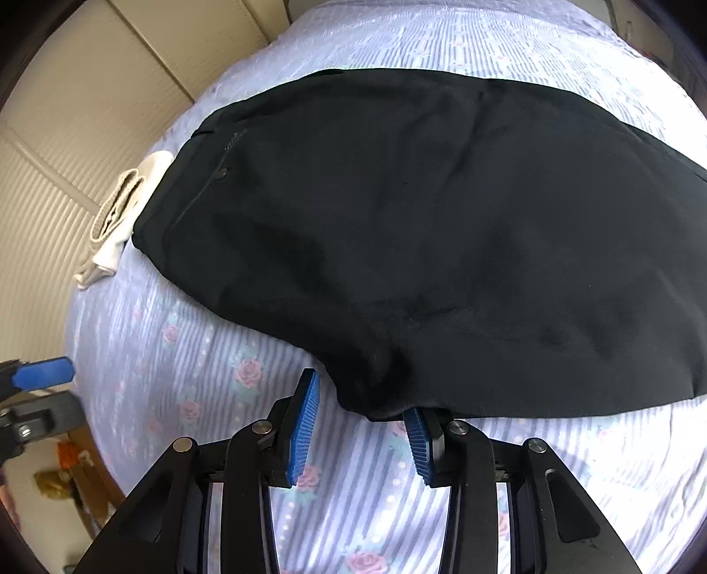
> Estimate the distance from the camera to the point at (583,216). Measure in cm. Just the number.
10.1
> Which is closer: the point at (305,405), the point at (526,168)?
point at (305,405)
> How much distance separates the camera from the point at (369,93) in cm? Just the number.
18.9
> Give me the depth of the point at (370,300). Measure in cm. Just the number.
11.6
> How much distance separates the camera from the point at (441,169) in cm? Just the number.
13.0
